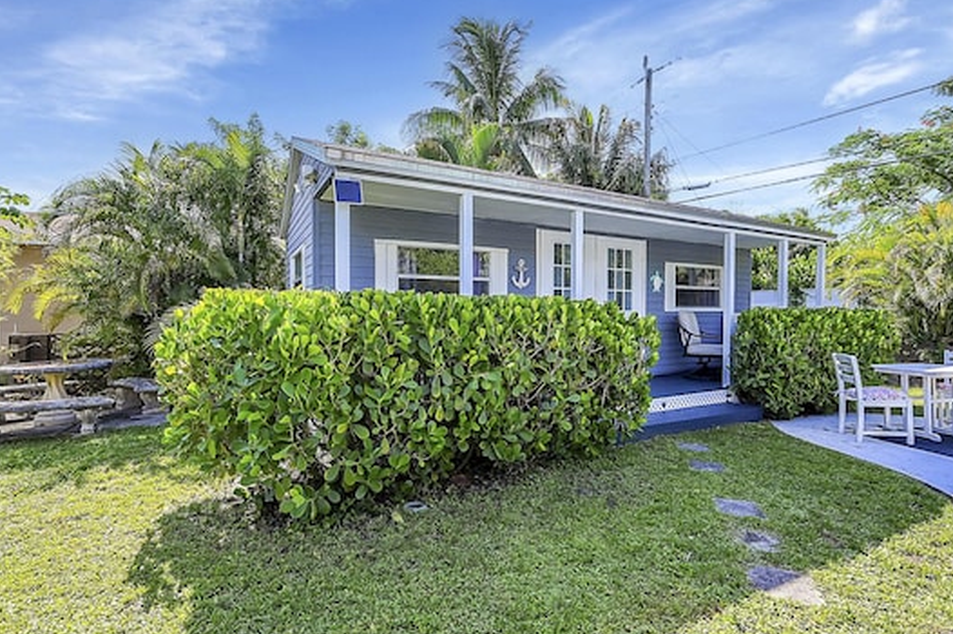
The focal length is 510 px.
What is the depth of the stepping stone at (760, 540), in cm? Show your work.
Edge pixels: (740, 537), (779, 545)
Real size ≈ 25.4 cm
Apparent size = √((779 - 740)² + (545 - 537)²) = 40 px
Depth = focal length · real size / apparent size = 510 · 25.4 / 40 = 323.9 cm
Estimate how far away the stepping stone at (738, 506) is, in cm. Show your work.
Edge pixels: (715, 507), (763, 512)
Real size ≈ 35.2 cm
Apparent size = √((763 - 715)² + (512 - 507)²) = 48 px
Depth = focal length · real size / apparent size = 510 · 35.2 / 48 = 374.0 cm
